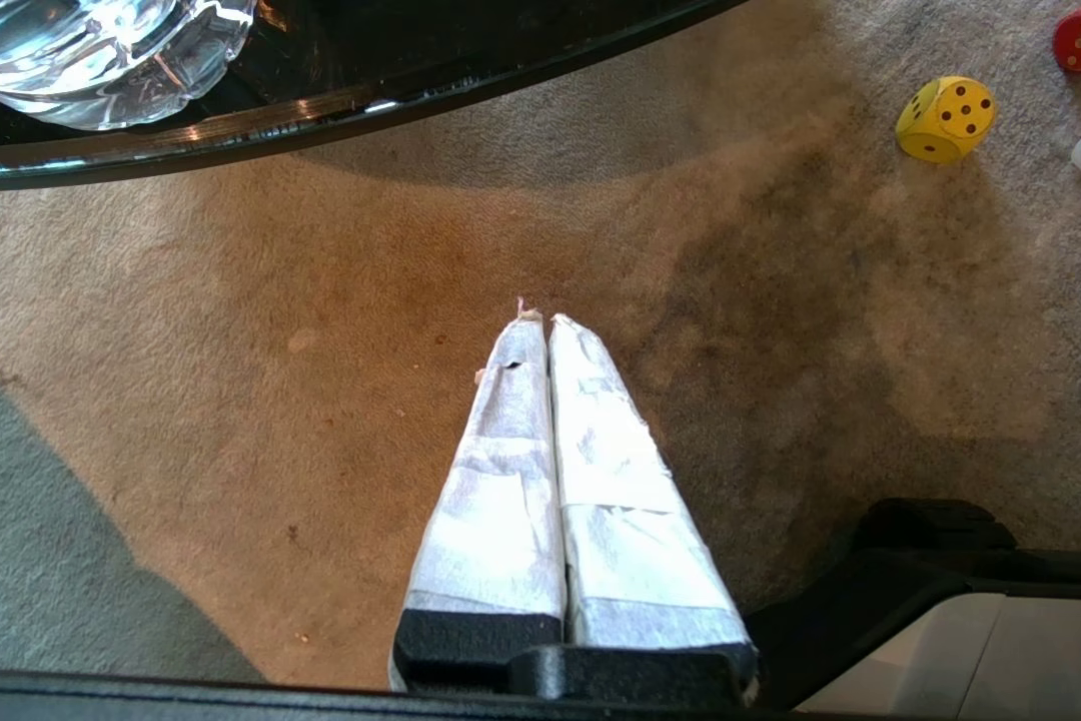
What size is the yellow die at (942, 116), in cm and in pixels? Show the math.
Actual span ~ 6.6 cm
Opposite edges: (918, 92), (974, 148)
Apparent span = sqrt((974 - 918)**2 + (148 - 92)**2) = 79 px
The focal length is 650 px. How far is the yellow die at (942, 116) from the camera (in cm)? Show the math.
Depth = focal length * actual span / apparent span = 650 * 6.6 / 79 = 54.3 cm
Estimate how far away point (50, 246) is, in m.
0.60
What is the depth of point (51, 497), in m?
0.60
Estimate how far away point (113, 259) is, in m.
0.60
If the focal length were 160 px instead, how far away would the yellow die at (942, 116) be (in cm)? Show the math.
Depth = focal length * actual span / apparent span = 160 * 6.6 / 79 = 13.4 cm
